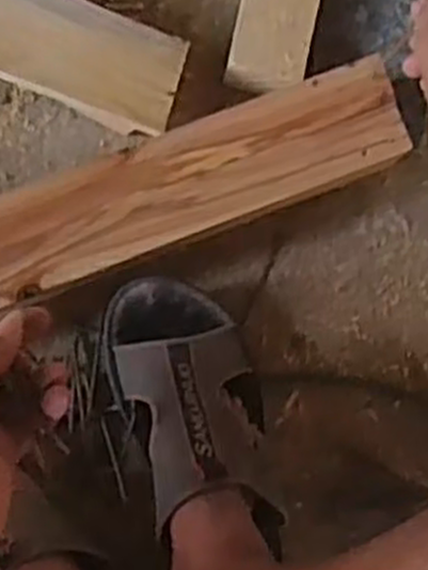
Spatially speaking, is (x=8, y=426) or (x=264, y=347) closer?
(x=8, y=426)

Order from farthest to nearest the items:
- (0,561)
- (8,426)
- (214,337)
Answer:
(214,337)
(0,561)
(8,426)

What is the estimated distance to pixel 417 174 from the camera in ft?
2.312

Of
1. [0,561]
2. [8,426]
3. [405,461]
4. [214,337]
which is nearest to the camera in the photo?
[8,426]

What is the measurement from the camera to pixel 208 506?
0.550 m

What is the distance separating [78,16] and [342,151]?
8.15 inches

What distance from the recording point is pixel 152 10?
0.696m

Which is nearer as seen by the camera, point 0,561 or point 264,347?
point 0,561

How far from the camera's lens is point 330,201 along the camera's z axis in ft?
2.256

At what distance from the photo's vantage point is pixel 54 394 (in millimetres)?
446

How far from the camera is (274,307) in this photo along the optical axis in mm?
671

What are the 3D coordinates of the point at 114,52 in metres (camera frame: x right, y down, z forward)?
(-0.070, -0.161, 0.618)

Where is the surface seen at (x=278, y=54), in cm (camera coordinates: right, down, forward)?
(4.6, -16.7, 65.1)

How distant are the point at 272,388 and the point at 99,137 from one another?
0.236 m

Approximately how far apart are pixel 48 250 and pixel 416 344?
0.300 meters

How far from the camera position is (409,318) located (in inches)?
27.05

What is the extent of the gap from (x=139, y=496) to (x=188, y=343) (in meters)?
0.123

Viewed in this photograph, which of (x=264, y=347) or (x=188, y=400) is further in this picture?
(x=264, y=347)

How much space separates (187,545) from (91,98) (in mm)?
317

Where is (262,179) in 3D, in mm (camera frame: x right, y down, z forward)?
(34, -74, 627)

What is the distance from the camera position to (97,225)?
1.991 feet

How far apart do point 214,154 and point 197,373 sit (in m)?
0.156

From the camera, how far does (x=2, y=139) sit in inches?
26.19
